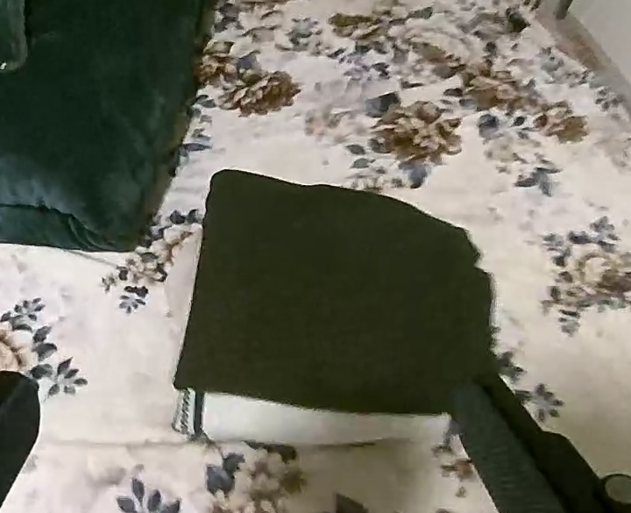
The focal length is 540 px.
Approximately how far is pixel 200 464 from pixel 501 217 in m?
0.542

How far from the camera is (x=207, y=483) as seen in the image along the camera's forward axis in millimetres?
511

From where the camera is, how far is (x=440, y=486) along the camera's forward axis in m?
0.543

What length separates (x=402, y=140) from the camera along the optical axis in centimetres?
84.3

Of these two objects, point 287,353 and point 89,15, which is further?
point 89,15

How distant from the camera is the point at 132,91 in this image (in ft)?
2.206

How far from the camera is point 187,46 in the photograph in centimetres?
81.7

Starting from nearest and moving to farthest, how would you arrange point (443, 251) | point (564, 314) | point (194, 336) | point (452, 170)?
point (194, 336)
point (443, 251)
point (564, 314)
point (452, 170)

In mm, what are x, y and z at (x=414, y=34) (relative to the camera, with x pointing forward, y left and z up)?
(1047, -220, 460)

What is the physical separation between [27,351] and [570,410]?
2.196ft

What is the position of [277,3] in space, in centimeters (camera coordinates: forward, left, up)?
(106.5, 7.1, 54.4)

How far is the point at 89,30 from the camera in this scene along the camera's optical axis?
703 mm

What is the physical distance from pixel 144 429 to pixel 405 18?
0.975 m

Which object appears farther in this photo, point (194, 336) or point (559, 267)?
point (559, 267)

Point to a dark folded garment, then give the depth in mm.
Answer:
[330, 294], 521 mm

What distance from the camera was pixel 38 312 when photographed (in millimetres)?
601

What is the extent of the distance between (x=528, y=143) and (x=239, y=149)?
0.501 m

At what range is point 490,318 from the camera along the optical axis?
531mm
